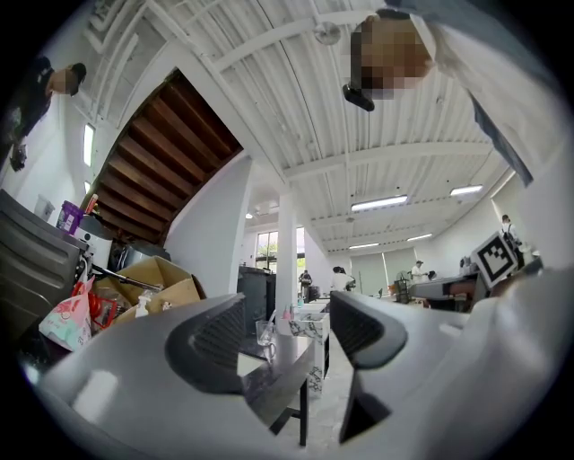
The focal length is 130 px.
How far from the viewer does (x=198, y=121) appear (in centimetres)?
112.1

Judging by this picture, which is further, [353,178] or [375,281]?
[375,281]

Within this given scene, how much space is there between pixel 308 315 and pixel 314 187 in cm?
214.4

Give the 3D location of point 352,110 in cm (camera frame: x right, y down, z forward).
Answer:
(75.4, -139.5, 121.7)

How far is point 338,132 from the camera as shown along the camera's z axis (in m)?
1.493

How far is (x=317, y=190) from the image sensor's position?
2.575 meters

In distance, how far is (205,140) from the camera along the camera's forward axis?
53.50 inches

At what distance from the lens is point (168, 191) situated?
1.506 metres

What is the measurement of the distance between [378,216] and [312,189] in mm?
1907

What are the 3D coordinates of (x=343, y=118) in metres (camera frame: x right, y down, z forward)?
(0.591, -1.193, 1.166)

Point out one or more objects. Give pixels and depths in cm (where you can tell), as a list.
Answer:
- cup (264,334): 50.2 cm
- thin toothbrush (273,319)

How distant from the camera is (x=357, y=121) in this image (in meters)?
1.336

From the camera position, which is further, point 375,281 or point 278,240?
point 375,281

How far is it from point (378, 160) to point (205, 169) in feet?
8.006

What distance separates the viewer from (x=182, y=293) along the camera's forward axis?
0.465m

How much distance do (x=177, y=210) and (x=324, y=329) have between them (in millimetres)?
2412

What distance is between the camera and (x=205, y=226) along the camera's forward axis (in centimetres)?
146.1

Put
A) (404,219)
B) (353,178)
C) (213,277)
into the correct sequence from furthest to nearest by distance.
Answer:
(404,219)
(353,178)
(213,277)
